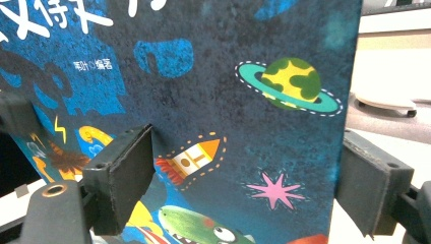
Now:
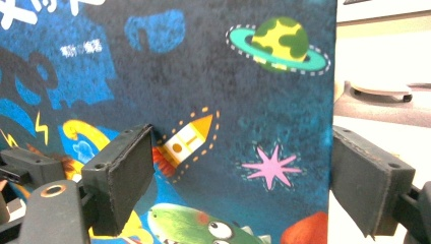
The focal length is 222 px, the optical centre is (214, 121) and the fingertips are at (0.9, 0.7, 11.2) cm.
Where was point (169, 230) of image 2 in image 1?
[177, 227]
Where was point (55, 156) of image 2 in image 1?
[73, 153]
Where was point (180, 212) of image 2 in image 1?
[188, 215]
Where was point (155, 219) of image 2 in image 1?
[164, 216]
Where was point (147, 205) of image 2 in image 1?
[158, 205]
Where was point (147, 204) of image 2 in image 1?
[158, 204]
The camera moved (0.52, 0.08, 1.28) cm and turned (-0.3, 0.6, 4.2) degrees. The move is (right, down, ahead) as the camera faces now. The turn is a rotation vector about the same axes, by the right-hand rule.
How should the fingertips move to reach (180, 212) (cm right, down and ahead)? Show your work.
Match in image 1: (188, 215)
Lens distortion: small
With the camera's turn undone = (188, 215) rotated by (0.3, -0.6, -4.2) degrees = (193, 215)
Disparity in x = 193 − 180 = 13 px
Pixels from centre = 193 − 214 = -21 px
Depth = (focal length × move right − pixels from centre × move ahead) / disparity = (222 × 0.52 − (-21) × 1.28) / 13 = (115.44 − (-26.88)) / 13 = 142.32 / 13 = 10.9 cm
Right of the camera = (x − centre x) × depth / focal length = (180 − 214) × 10.9 / 222 = -1.7 cm
Down from the camera = (y − centre y) × depth / focal length = (212 − 121) × 10.9 / 222 = 4.5 cm
From the fingertips = (right, down, depth) − fingertips = (-1.7, 4.5, 10.9) − (0.9, 0.7, 11.2) = (-2.6, 3.8, -0.3) cm
Between the fingers? no
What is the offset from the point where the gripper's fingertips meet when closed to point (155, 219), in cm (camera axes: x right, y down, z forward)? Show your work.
Match in image 1: (164, 216)
Lens distortion: small, but there's too little parallax to triangulate reliably
Depth by eye ≈ 12.3 cm
Right of the camera = (x − centre x) × depth / focal length = (155 − 214) × 12.3 / 222 = -3.3 cm
Down from the camera = (y − centre y) × depth / focal length = (219 − 121) × 12.3 / 222 = 5.4 cm
From the fingertips = (right, down, depth) − fingertips = (-3.3, 5.4, 12.3) − (0.9, 0.7, 11.2) = (-4.2, 4.7, 1.1) cm
Between the fingers? no
